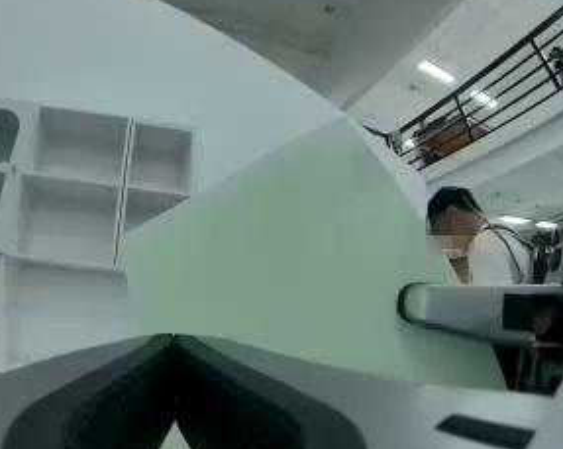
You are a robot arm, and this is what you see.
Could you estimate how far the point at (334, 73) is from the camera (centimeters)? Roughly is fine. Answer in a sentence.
The depth is 561 centimetres.
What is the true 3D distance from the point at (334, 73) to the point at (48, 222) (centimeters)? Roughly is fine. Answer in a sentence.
I'd say 586 centimetres.
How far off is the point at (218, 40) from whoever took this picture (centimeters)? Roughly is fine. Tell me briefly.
173 centimetres, roughly.
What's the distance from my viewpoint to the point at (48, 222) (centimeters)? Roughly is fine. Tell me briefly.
Roughly 99 centimetres from the viewpoint.
